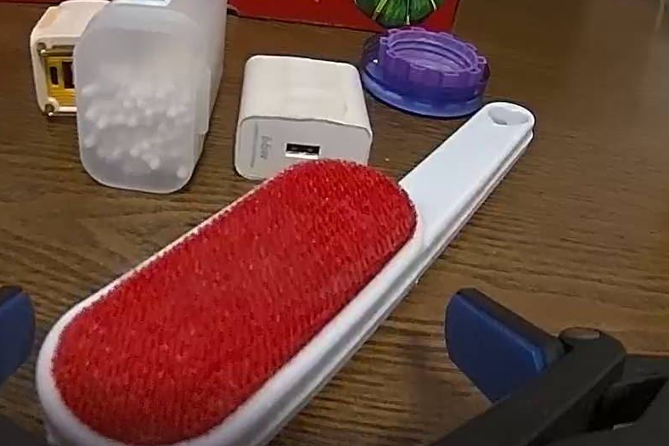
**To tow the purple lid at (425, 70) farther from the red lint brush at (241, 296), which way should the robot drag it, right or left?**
right

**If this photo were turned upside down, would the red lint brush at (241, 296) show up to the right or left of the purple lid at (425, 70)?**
right

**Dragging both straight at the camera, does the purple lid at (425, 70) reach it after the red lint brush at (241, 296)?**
yes

